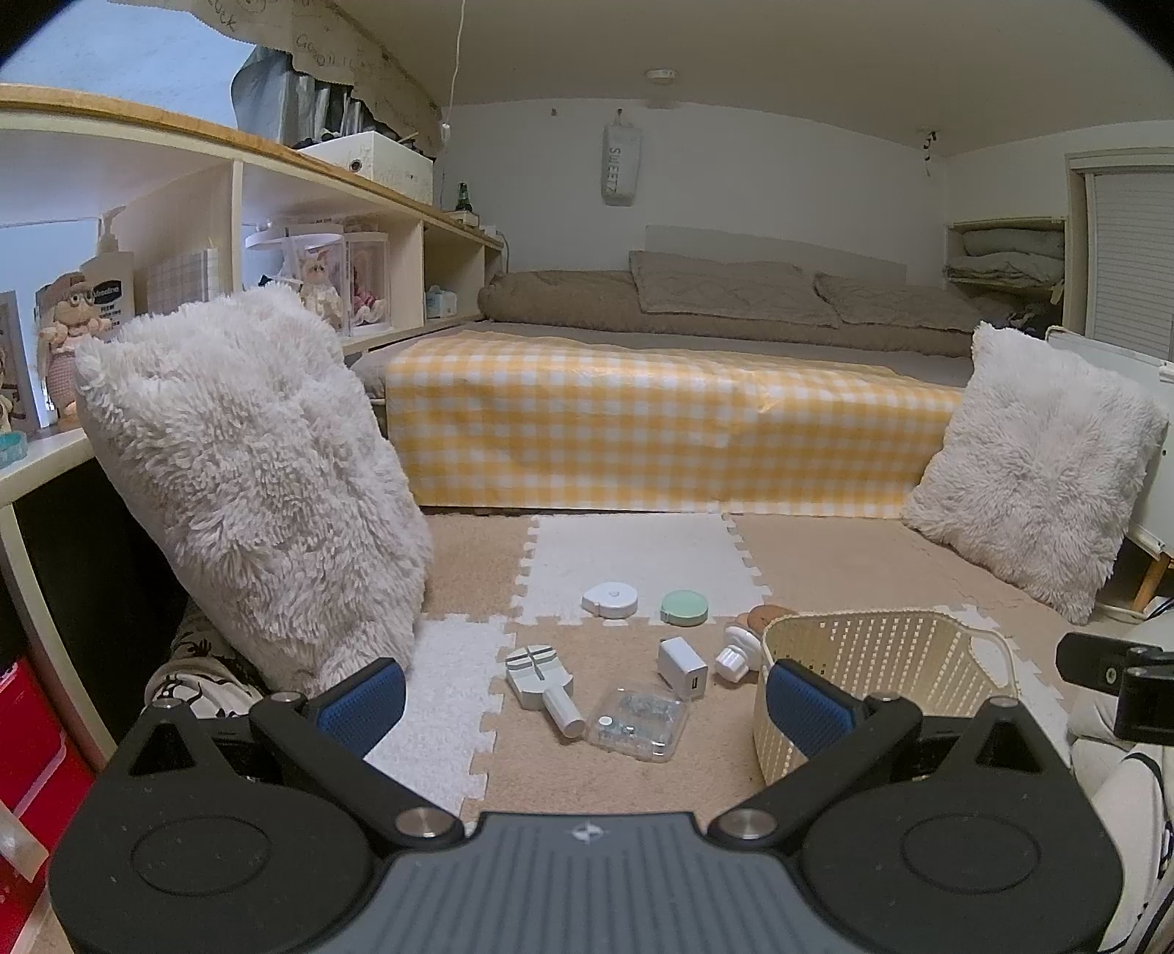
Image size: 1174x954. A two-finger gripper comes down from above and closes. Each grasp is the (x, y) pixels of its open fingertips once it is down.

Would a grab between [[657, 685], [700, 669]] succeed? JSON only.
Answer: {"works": true}

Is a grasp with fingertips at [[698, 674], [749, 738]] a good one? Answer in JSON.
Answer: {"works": false, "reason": "finger_hits_object"}

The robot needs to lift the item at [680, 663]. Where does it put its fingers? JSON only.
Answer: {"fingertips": [[671, 704], [715, 677]]}

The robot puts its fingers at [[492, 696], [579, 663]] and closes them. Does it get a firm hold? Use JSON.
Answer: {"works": true}

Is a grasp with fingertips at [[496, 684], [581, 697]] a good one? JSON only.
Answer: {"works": true}

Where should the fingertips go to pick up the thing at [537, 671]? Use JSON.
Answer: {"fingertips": [[508, 704], [582, 686]]}

